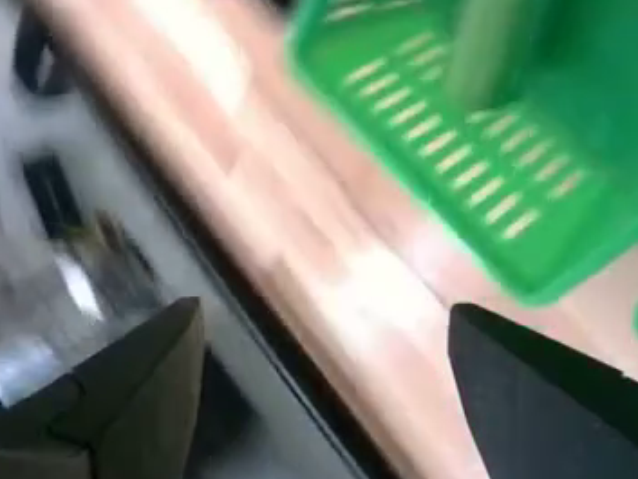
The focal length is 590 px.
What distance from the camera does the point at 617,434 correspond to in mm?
65

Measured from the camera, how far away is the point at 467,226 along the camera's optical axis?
176 millimetres

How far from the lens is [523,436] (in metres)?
0.08

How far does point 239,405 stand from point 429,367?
197 millimetres

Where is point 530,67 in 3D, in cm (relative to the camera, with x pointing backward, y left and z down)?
(-19.2, -6.8, -5.5)

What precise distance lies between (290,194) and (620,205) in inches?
7.16

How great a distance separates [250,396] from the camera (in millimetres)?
431

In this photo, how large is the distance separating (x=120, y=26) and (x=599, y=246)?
0.34 metres

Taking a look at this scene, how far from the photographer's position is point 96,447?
0.189 feet

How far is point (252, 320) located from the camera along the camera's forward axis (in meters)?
0.39

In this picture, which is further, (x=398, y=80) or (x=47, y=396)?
(x=398, y=80)

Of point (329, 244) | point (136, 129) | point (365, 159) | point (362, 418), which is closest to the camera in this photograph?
point (365, 159)

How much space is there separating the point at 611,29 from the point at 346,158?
0.13 meters

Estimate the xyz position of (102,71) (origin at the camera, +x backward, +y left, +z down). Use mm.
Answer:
(-432, 166, -129)

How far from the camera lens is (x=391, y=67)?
0.20m

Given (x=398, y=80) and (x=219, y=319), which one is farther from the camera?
(x=219, y=319)

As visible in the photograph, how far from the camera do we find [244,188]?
357 millimetres

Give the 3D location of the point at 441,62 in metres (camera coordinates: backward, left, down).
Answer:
(-0.202, -0.042, -0.061)

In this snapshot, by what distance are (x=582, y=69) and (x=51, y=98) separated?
43.1 centimetres

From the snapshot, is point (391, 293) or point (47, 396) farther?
point (391, 293)

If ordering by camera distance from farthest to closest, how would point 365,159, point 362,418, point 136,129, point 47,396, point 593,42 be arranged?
1. point 136,129
2. point 362,418
3. point 365,159
4. point 593,42
5. point 47,396

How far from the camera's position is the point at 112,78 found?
0.42m

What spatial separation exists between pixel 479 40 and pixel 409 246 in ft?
0.38
